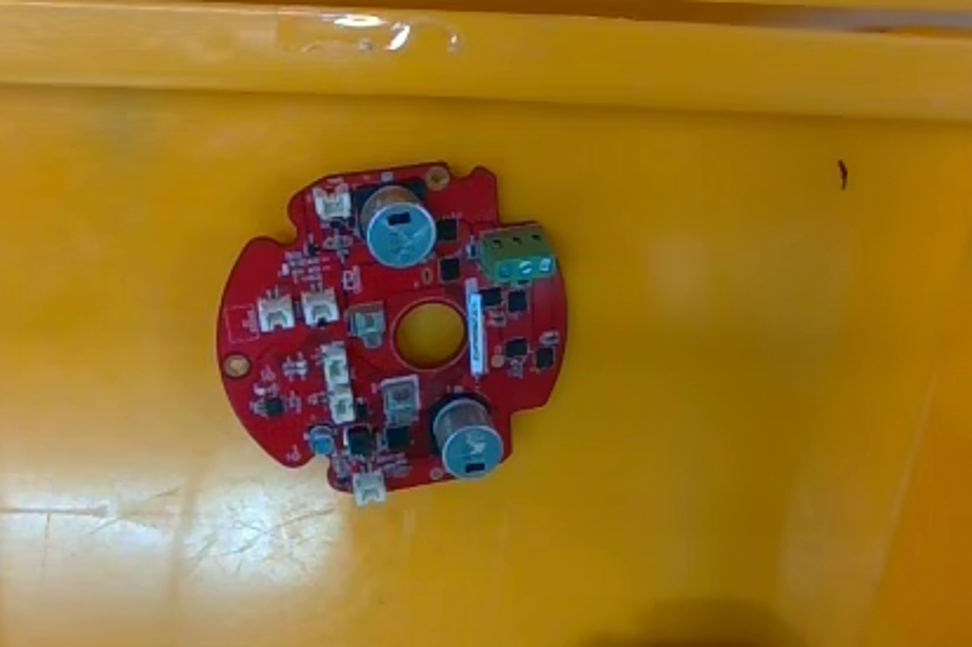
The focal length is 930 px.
<question>In the real world, how wide is the round red circuit board near <311, 344>, in centimeters? Just the number.</question>
<answer>9.0</answer>
